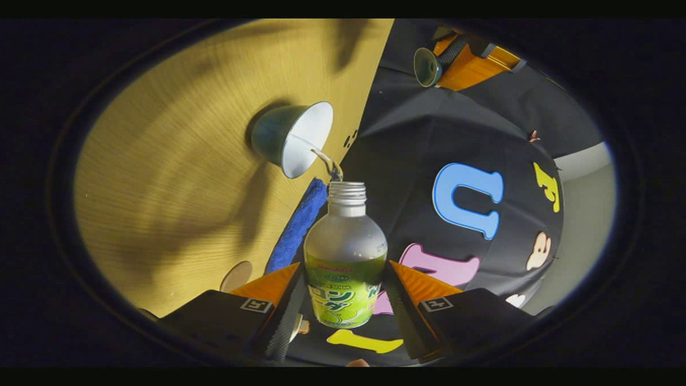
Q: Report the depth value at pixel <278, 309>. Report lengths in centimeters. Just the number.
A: 7.0
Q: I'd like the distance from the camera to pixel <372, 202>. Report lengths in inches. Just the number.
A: 24.2
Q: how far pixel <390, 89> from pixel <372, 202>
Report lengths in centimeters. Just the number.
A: 44.1
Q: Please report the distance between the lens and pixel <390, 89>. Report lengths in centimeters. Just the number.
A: 47.6
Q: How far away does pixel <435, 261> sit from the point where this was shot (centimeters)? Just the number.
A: 48.3
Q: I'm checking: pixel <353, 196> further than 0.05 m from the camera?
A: Yes
